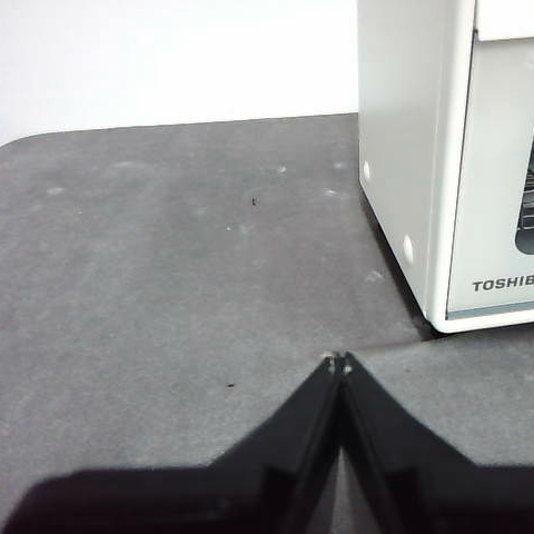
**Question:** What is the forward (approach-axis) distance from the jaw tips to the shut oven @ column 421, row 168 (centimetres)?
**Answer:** 14.9 cm.

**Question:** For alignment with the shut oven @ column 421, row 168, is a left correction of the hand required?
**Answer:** No.

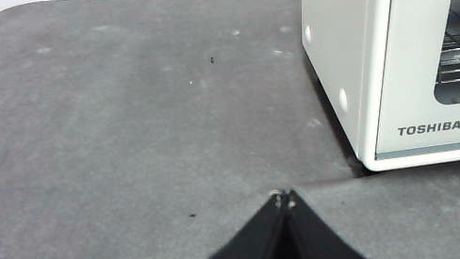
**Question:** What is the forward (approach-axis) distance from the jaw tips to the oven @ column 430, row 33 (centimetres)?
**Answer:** 12.0 cm.

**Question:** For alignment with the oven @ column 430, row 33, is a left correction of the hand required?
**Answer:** No.

